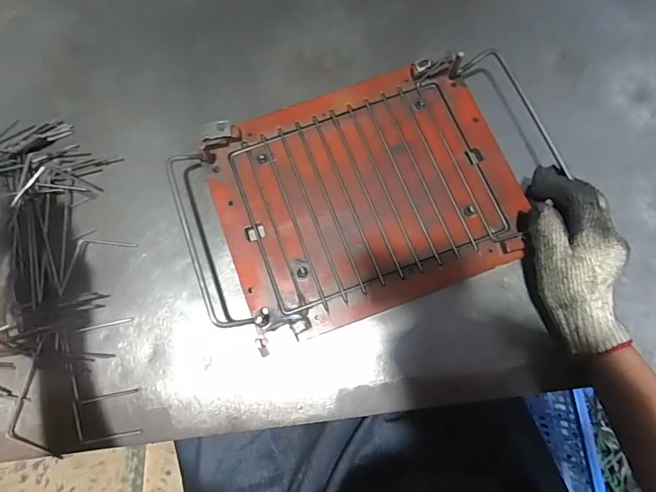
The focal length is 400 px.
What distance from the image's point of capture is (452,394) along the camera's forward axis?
0.39 metres

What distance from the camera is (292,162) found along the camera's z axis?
1.419 feet

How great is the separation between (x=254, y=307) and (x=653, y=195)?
1.436ft

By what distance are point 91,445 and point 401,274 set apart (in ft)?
1.11

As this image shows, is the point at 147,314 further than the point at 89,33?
No

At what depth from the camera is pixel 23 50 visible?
1.631 ft

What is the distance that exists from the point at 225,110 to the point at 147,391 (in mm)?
310

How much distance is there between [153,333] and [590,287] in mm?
403

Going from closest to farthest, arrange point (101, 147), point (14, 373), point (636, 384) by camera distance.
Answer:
point (636, 384) → point (14, 373) → point (101, 147)

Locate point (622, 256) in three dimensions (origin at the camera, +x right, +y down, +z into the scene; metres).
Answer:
(0.249, 0.009, 0.342)

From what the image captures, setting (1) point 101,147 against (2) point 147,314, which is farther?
(1) point 101,147

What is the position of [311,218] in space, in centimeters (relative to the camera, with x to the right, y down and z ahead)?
(-1.7, -2.8, 41.7)

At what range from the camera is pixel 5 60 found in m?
0.49

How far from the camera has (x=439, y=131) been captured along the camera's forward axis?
438mm

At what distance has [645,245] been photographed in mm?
423

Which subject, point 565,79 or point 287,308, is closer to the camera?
point 287,308

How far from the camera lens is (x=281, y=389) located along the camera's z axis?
392 mm

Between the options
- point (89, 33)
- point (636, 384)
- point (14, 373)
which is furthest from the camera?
point (89, 33)

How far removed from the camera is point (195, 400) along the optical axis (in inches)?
15.37

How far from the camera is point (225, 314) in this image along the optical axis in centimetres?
40.5

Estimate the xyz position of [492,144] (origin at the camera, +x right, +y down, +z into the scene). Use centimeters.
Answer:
(17.6, -10.8, 43.1)

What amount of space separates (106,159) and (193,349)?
0.762 feet

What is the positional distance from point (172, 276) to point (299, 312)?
13.9 cm
